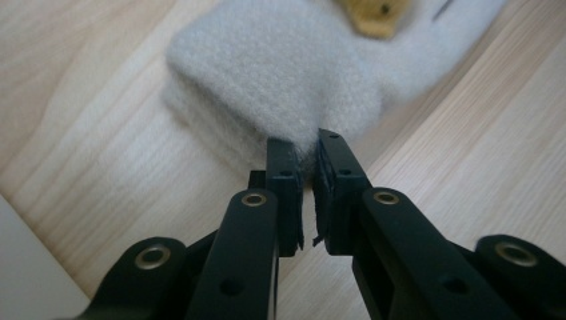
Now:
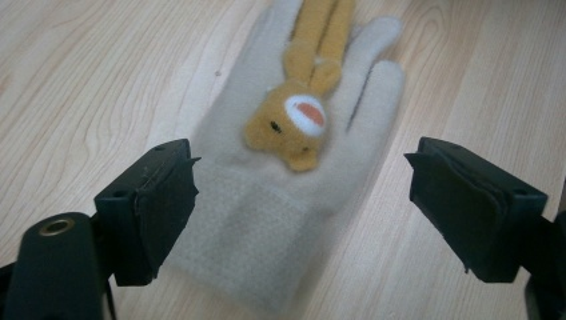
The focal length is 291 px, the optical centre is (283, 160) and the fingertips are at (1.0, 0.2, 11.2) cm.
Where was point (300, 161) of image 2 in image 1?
[373, 23]
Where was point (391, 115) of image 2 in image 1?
[487, 24]
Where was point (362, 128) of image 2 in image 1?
[452, 22]
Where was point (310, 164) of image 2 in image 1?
[385, 31]
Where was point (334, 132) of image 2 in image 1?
[420, 10]
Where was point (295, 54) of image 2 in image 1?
out of view
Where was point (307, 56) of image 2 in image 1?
out of view
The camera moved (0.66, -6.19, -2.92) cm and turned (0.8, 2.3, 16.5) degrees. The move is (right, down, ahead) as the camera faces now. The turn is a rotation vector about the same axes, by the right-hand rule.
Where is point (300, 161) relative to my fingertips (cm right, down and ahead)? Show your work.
Match in image 1: (373, 23)
Lens distortion: small
Corrected for the turn = (373, 23) rotated by (-0.8, -2.3, -16.5) degrees = (319, 11)
Disparity in y = 11 - 161 = -150 px
Pixels from centre = 11 - 160 = -149 px
Depth = (focal length · move down - pixels from centre · move ahead) / disparity = (291 · (-6.19) - (-149) · (-2.92)) / (-150) = (-1801.29 - 435.08) / (-150) = -2236.37 / (-150) = 14.9 cm
Right of the camera = (x - centre x) · depth / focal length = (300 - 283) · 14.9 / 291 = 0.9 cm
Down from the camera = (y - centre y) · depth / focal length = (161 - 160) · 14.9 / 291 = 0.1 cm
From the fingertips = (right, down, depth) - fingertips = (0.9, 0.1, 14.9) - (1.0, 0.2, 11.2) = (-0.1, -0.1, 3.7) cm
Would the fingertips close on that exact spot? no
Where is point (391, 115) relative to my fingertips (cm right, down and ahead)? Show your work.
Match in image 1: (487, 24)
Lens distortion: small
Corrected for the turn = (487, 24) rotated by (-0.8, -2.3, -16.5) degrees = (424, -17)
Disparity in y = -17 - 115 = -132 px
Pixels from centre = -17 - 160 = -177 px
Depth = (focal length · move down - pixels from centre · move ahead) / disparity = (291 · (-6.19) - (-177) · (-2.92)) / (-132) = (-1801.29 - 516.84) / (-132) = -2318.13 / (-132) = 17.6 cm
Right of the camera = (x - centre x) · depth / focal length = (391 - 283) · 17.6 / 291 = 6.5 cm
Down from the camera = (y - centre y) · depth / focal length = (115 - 160) · 17.6 / 291 = -2.7 cm
From the fingertips = (right, down, depth) - fingertips = (6.5, -2.7, 17.6) - (1.0, 0.2, 11.2) = (5.5, -2.9, 6.4) cm
Would the fingertips close on that exact spot? no
